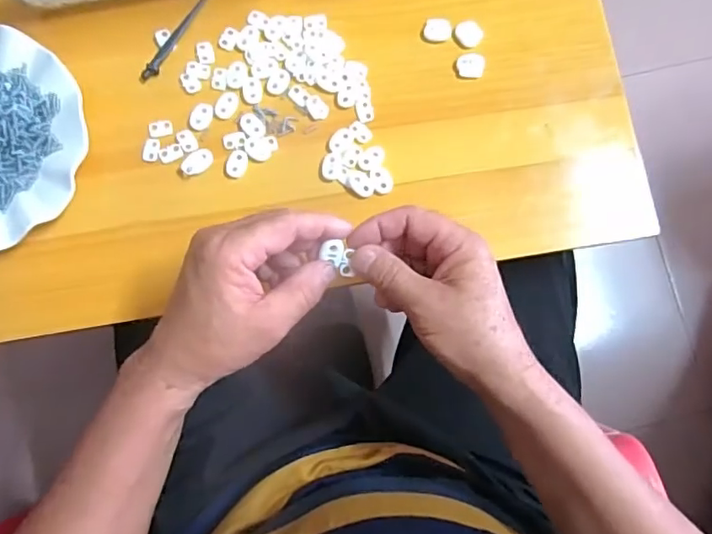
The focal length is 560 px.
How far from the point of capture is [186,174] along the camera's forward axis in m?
0.444

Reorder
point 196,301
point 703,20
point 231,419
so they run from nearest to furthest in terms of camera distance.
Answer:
point 196,301
point 231,419
point 703,20

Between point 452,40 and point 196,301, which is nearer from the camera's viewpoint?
point 196,301

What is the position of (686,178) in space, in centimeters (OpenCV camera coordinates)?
(62.9, -16.9, 106.1)

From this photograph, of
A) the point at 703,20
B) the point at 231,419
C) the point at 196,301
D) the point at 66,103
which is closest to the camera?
the point at 196,301

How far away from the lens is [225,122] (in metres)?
0.455

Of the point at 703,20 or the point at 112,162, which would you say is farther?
the point at 703,20

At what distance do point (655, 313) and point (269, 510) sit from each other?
2.614 ft

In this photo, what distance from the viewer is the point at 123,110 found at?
0.452 m

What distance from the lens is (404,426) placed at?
502 mm

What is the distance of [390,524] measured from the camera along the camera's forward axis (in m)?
0.367

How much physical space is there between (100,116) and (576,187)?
1.293ft

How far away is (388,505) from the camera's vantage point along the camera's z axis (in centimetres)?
39.0

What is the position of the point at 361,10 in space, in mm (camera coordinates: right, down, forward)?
(4, -218, 474)

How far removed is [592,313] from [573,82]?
0.664m

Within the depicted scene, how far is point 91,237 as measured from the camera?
437mm

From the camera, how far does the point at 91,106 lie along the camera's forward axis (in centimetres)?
45.1

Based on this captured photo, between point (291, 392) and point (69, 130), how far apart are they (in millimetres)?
283

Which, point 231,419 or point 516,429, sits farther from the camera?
point 231,419

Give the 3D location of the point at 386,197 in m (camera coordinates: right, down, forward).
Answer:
(0.024, -0.056, 0.448)

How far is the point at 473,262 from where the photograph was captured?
341 millimetres

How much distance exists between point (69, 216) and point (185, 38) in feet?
0.573

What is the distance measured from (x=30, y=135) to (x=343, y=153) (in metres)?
0.243
